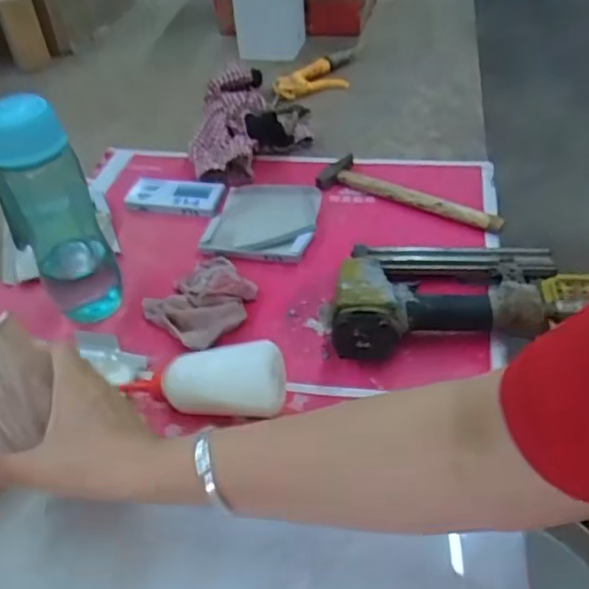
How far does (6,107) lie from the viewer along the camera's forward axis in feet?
1.69

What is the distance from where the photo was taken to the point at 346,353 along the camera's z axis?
0.56 m

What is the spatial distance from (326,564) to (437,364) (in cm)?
21.9

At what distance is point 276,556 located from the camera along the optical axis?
436 mm

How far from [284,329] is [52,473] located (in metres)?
0.29

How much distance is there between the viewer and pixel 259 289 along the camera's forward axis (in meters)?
0.68

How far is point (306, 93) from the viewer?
41.39 inches

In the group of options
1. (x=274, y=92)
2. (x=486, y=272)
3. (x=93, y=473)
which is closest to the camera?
(x=93, y=473)

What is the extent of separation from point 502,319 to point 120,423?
0.35 m

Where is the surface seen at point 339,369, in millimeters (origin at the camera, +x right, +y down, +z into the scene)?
(44, 73, 595)

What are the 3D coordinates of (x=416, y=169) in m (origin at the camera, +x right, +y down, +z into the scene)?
(0.174, -0.178, 0.873)

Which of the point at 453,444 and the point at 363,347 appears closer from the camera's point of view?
the point at 453,444

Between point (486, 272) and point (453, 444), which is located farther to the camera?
point (486, 272)

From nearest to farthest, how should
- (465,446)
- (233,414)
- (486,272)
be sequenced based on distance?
(465,446) < (233,414) < (486,272)

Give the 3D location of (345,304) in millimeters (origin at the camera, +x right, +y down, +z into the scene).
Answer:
(47, 9, 557)

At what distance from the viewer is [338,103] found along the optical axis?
0.99 m

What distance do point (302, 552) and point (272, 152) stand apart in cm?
59.6

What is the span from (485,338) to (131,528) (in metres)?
0.35

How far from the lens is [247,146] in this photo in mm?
832

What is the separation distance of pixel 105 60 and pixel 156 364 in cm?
88.8

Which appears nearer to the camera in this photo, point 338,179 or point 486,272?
point 486,272

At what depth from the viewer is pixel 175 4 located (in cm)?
153.2

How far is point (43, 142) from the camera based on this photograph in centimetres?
53.4
